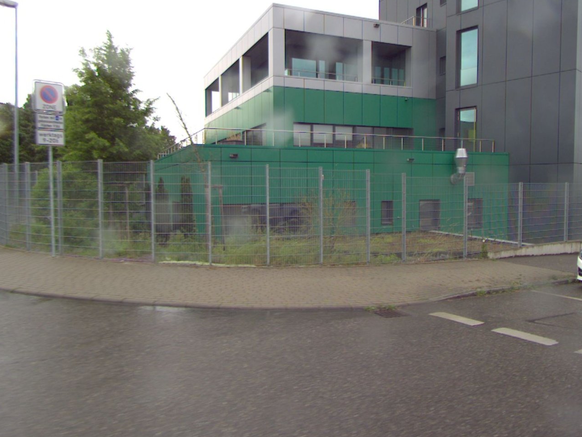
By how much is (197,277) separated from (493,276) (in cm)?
596

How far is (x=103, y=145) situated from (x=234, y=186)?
6166 mm

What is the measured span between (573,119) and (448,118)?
6.25m

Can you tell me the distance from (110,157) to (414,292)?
8.98 m

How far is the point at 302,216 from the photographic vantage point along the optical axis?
1113 cm

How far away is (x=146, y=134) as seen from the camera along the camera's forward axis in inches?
492

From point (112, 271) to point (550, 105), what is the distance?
855 inches

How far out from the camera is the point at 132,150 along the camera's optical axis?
40.5 feet

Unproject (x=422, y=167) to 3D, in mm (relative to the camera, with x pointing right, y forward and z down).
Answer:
(6226, 21348, -2316)

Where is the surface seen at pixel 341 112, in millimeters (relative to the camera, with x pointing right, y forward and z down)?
(2898, 25580, -5860)

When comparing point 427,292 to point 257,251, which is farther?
point 257,251

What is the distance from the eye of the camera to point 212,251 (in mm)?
10958

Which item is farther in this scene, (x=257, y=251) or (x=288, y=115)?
(x=288, y=115)

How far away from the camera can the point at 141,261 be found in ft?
30.6

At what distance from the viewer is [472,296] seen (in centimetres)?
798

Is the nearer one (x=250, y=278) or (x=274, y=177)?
(x=250, y=278)

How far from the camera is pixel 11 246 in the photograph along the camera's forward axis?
10713 mm

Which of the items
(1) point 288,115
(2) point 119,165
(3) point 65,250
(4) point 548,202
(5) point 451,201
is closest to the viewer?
(3) point 65,250

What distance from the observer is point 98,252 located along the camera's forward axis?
972cm

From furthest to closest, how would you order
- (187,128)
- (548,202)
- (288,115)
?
(288,115)
(548,202)
(187,128)

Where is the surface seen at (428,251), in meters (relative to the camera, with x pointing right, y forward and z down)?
(3.80, 12.53, 0.89)

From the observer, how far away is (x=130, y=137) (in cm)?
1289

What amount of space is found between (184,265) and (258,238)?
2044mm
